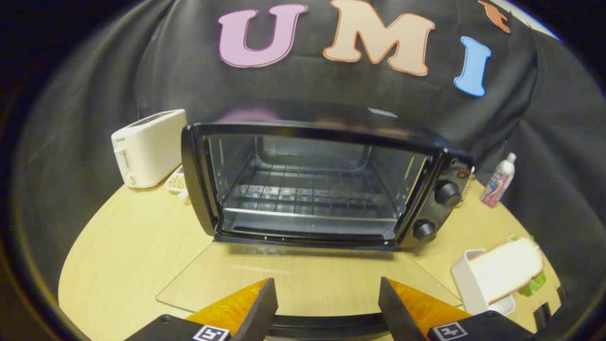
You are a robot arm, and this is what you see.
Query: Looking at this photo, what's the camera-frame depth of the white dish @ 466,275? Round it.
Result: It's roughly 20 centimetres from the lens.
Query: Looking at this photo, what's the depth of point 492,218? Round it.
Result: It's roughly 37 centimetres from the lens.
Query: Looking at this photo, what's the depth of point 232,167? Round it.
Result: It's roughly 27 centimetres from the lens.
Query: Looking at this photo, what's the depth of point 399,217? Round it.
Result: It's roughly 25 centimetres from the lens.
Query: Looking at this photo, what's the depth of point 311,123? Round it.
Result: It's roughly 19 centimetres from the lens.
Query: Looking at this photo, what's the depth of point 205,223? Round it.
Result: It's roughly 23 centimetres from the lens.
